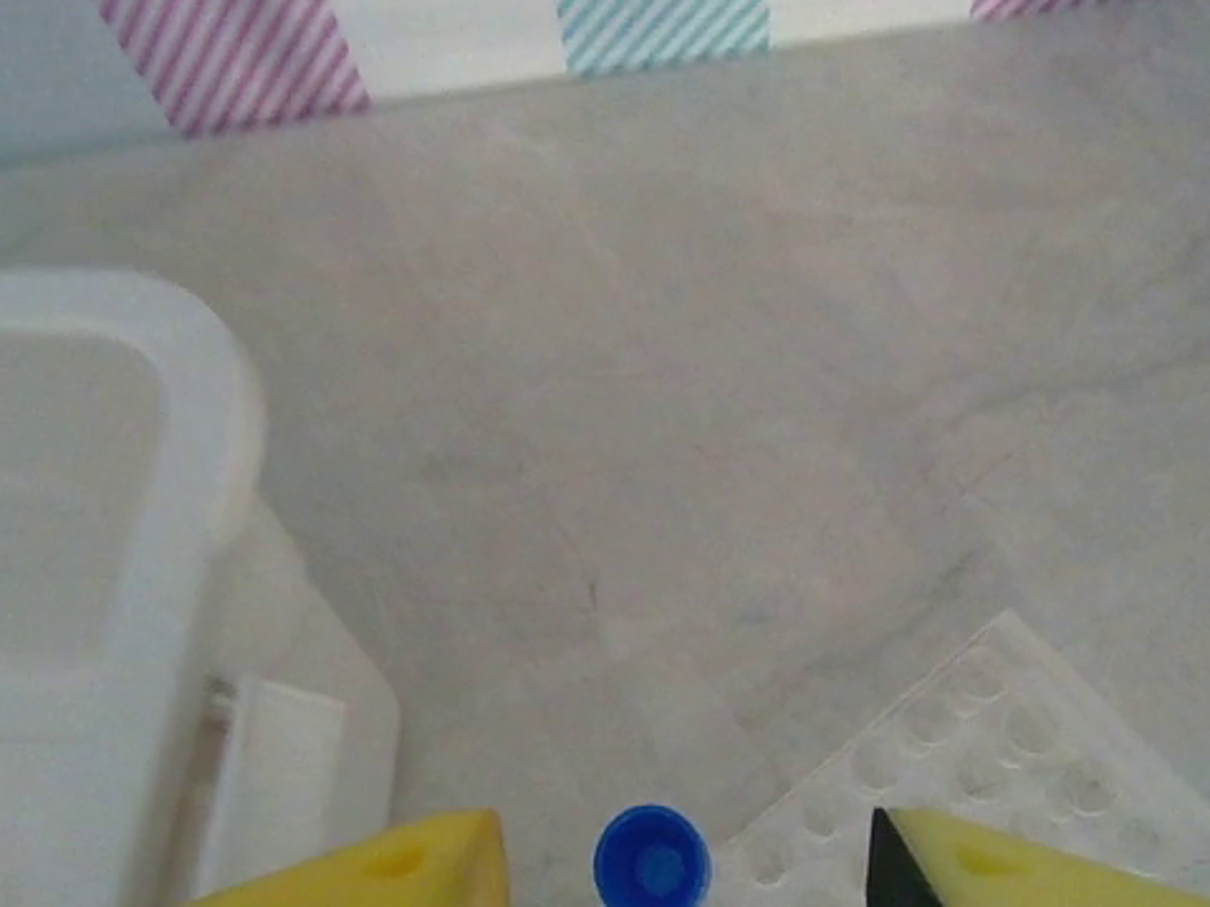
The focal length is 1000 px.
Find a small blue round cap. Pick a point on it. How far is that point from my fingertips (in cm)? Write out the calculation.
Where the fingertips would meet: at (688, 860), depth ≈ 9.3 cm
Small blue round cap: at (652, 865), depth ≈ 13.2 cm
Ahead = object depth - fingertip depth = 13.2 - 9.3 = 3.9 cm
Right of the fingertips ≈ -0.4 cm
Down from the fingertips ≈ 1.5 cm
Distance = √(ahead² + right² + down²) = √(3.9² + (-0.4)² + 1.5²) = 4.2 cm
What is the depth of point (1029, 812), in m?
0.282
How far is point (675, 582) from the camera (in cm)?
32.3
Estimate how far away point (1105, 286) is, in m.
0.363
